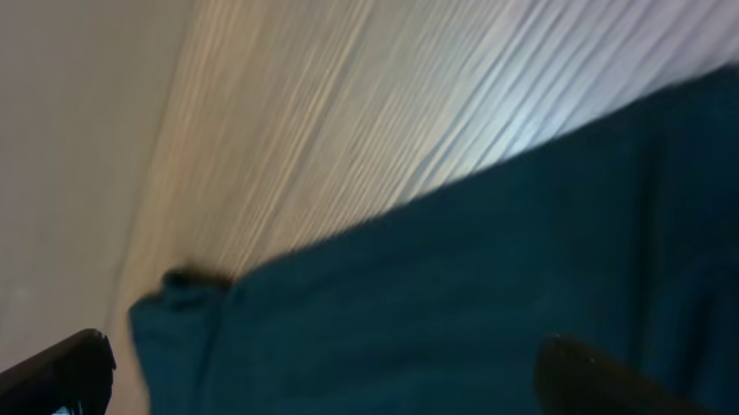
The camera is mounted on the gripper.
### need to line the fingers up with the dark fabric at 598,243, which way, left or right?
Right

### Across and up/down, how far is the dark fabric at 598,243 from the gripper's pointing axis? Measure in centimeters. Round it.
15 centimetres right, then 5 centimetres down

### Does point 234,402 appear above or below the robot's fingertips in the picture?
Below

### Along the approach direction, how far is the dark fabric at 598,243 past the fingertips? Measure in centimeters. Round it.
Around 13 centimetres

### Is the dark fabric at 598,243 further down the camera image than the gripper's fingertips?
No

